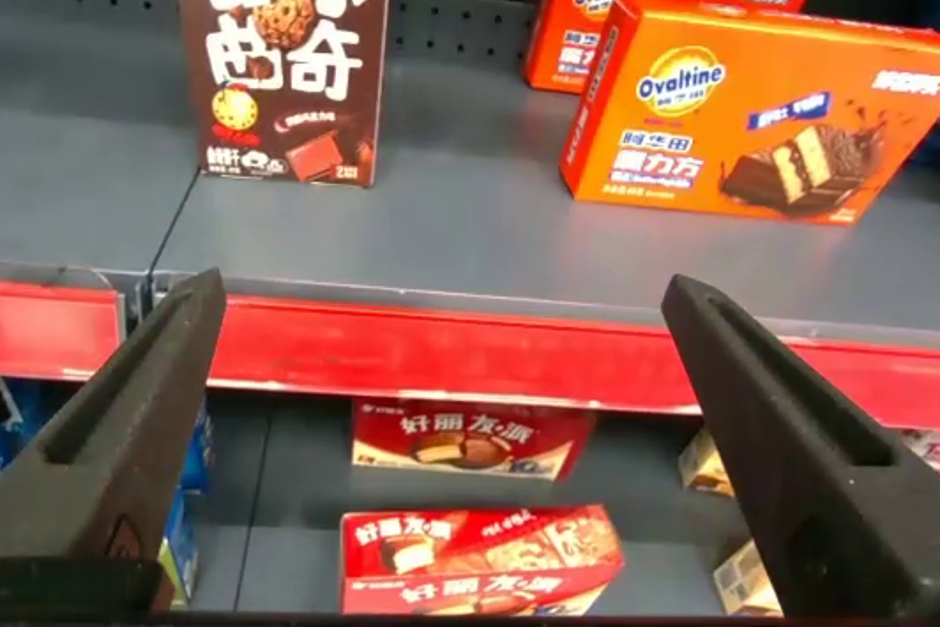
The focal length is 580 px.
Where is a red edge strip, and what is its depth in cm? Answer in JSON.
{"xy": [322, 347], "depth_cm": 25.5}
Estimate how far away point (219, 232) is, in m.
0.268
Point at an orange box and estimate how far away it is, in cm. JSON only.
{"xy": [757, 113], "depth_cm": 29.9}
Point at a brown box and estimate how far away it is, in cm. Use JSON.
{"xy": [281, 45], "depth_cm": 27.0}
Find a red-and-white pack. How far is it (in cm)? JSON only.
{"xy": [522, 562], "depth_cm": 48.3}
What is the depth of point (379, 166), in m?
0.331
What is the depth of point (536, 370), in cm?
26.6
